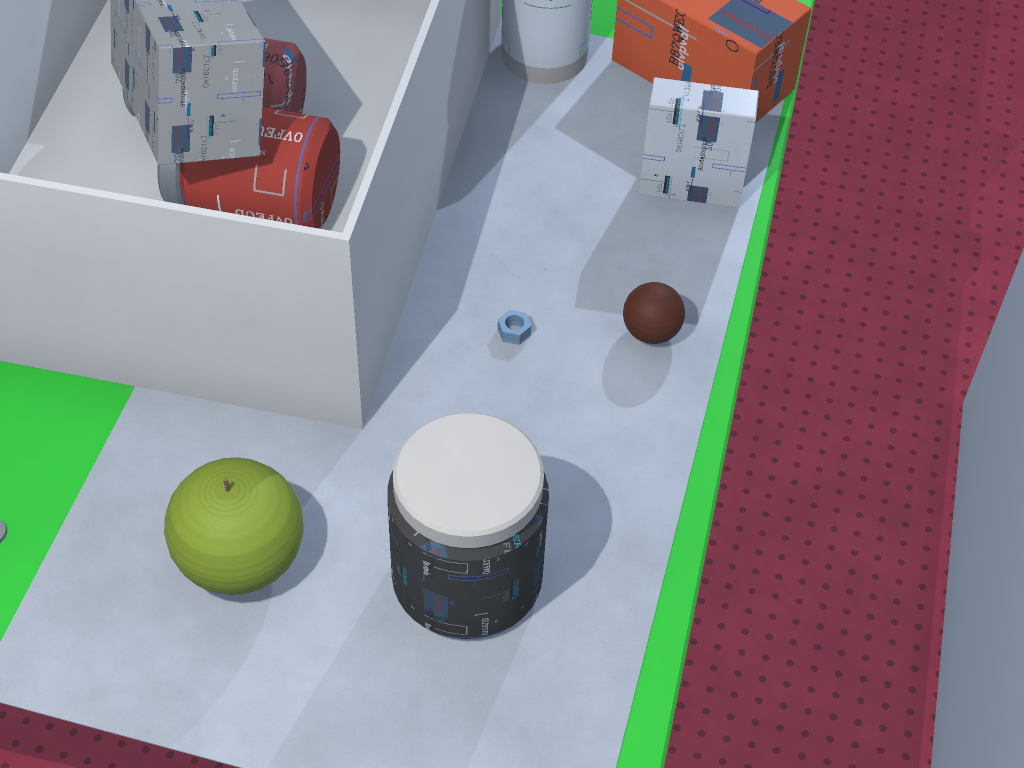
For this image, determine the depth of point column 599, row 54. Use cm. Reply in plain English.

It's about 125.4cm away.

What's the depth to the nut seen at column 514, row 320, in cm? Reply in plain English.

108.3cm.

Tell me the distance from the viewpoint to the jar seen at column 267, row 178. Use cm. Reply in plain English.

Close to 107.1cm.

